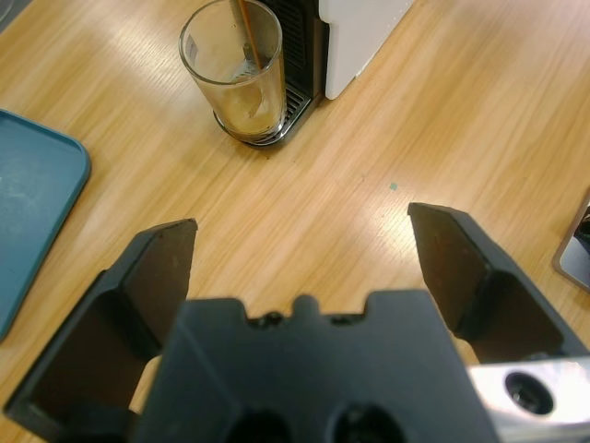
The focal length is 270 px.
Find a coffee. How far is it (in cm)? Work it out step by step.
Pixel: (247, 103)
Opposite edges: (191, 76), (283, 68)
Span in the image = √((283 − 191)² + (76 − 68)²) = 92 px
Physical span ≈ 6.6 cm
Depth = focal length × physical span ÷ span in the image = 270 × 6.6 ÷ 92 = 19.4 cm
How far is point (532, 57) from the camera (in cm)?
30.2
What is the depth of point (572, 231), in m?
0.262
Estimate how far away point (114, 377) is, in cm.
7.2
